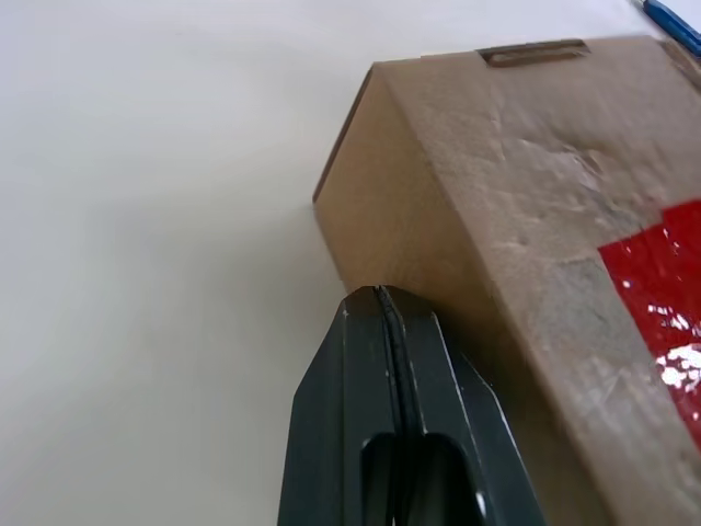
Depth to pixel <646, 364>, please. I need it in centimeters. 7.6 cm
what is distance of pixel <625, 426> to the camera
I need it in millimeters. 70 mm
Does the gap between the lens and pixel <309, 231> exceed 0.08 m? yes
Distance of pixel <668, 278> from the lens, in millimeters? 86 mm
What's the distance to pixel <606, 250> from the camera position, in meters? 0.085 m
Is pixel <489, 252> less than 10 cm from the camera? yes
